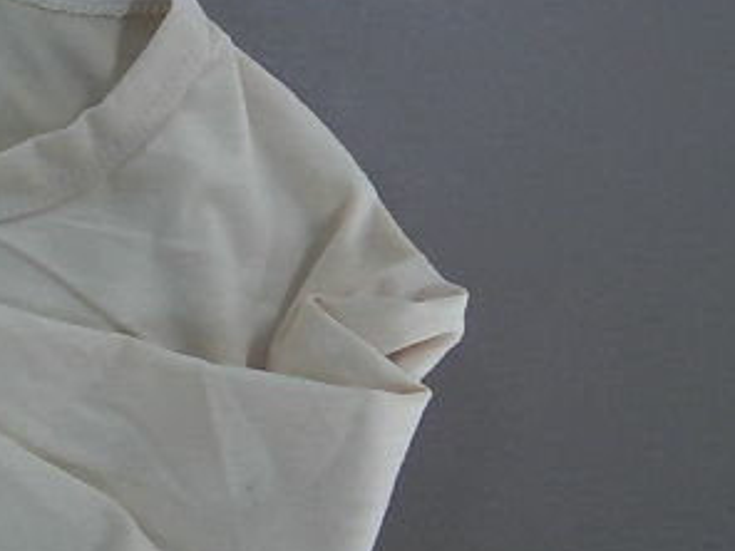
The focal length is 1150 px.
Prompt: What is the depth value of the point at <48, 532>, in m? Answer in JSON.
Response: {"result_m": 0.273}

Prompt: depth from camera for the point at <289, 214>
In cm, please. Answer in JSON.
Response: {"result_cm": 30.9}

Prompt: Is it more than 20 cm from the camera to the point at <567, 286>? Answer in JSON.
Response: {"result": true}

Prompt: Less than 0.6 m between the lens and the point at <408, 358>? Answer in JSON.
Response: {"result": true}

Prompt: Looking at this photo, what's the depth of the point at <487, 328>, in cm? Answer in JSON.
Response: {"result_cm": 33.1}

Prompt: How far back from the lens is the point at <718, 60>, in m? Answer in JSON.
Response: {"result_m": 0.379}

